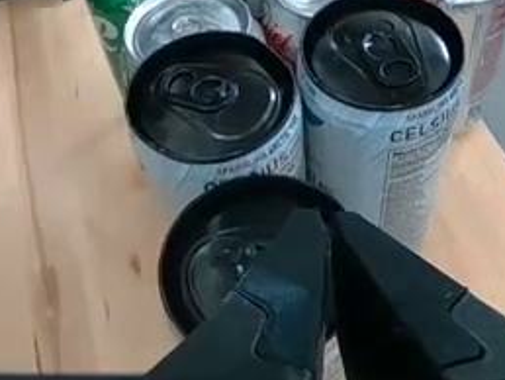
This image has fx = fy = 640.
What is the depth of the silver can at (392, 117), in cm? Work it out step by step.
Actual size ≈ 5.3 cm
Opposite edges: (301, 95), (453, 133)
Size in the image = √((453 − 301)² + (133 − 95)²) = 157 px
Distance = focal length × actual size / size in the image = 640 × 5.3 / 157 = 21.6 cm
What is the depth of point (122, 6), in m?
0.30
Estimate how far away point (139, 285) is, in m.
0.49
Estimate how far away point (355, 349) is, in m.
0.09
